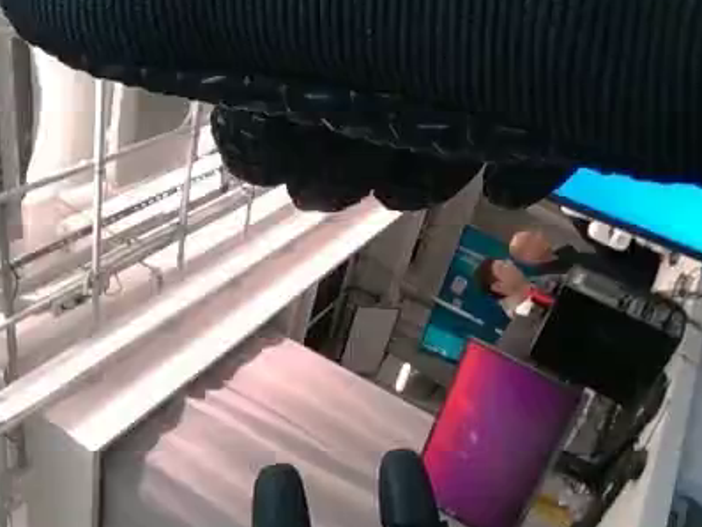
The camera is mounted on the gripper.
Operator: Can you tell if pixel (616, 22) is more than 0.1m away from the camera?
(1) Yes
(2) No
Robot: (2) No
Operator: Can you tell if the glove at (474, 16) is more than 0.1m away from the camera?
(1) No
(2) Yes
Robot: (1) No
Operator: Can you tell if pixel (299, 27) is more than 0.1m away from the camera?
(1) Yes
(2) No
Robot: (2) No
Operator: Can you tell if pixel (633, 126) is more than 0.08m away from the camera?
(1) No
(2) Yes
Robot: (1) No
Operator: Can you tell if pixel (343, 106) is more than 0.1m away from the camera?
(1) Yes
(2) No
Robot: (2) No
